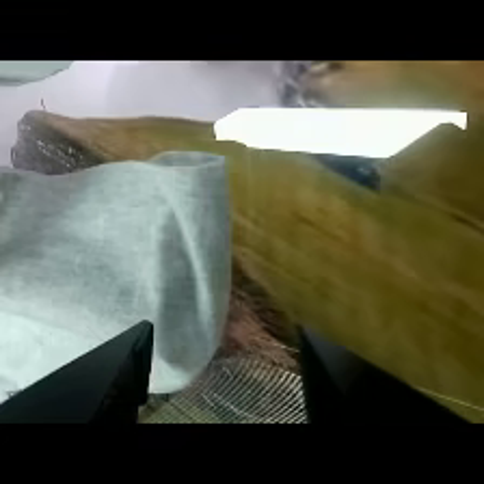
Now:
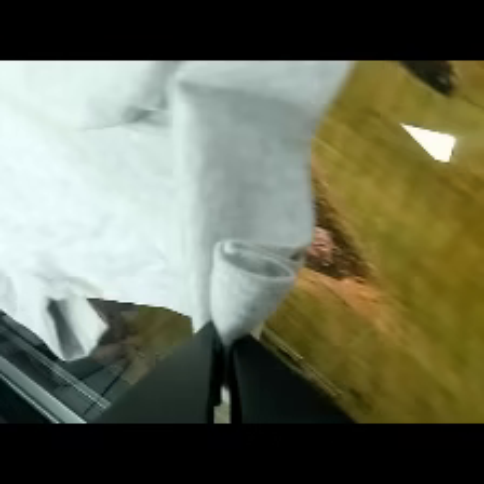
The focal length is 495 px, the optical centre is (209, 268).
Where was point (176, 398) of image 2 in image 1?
on the gripper
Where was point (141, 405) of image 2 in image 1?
on the gripper
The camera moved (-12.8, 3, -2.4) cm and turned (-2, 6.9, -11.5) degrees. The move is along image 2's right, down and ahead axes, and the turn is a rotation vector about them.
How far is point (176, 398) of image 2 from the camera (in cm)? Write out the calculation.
In image 1: it moves with the camera, so can't triangulate
Estimated depth ~ 12.9 cm
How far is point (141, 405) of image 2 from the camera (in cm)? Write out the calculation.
In image 1: it moves with the camera, so can't triangulate
Estimated depth ~ 12.7 cm
